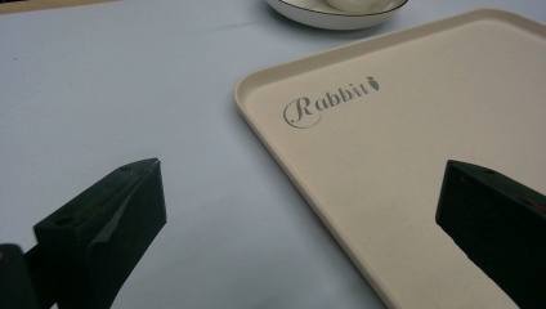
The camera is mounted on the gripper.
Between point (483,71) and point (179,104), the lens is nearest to point (179,104).
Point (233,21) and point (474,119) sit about 0.266 m from each other.
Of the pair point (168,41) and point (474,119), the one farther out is point (168,41).
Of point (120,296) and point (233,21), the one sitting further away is point (233,21).
